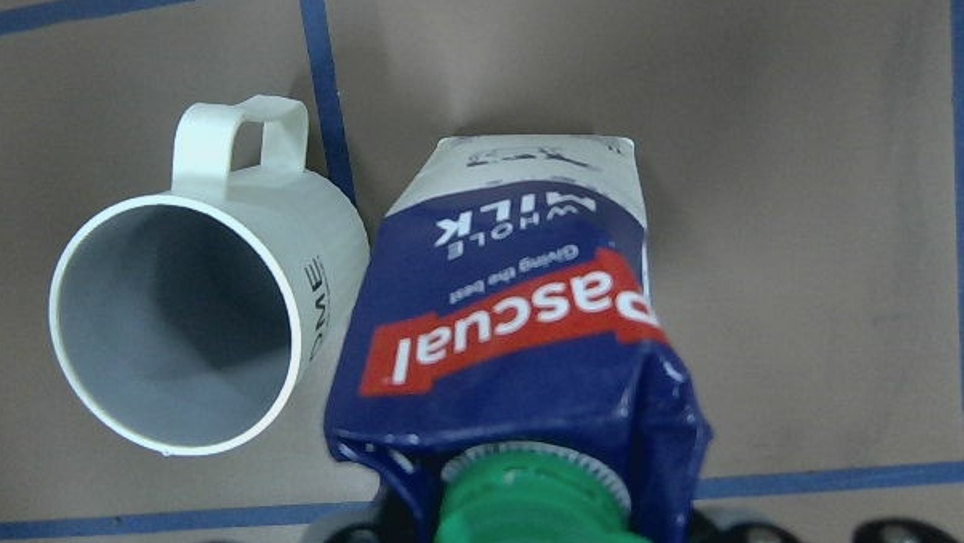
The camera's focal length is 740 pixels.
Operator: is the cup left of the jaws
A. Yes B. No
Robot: A
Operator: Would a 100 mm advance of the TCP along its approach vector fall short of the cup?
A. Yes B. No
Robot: A
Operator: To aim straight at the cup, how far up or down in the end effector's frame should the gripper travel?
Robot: 5 mm up
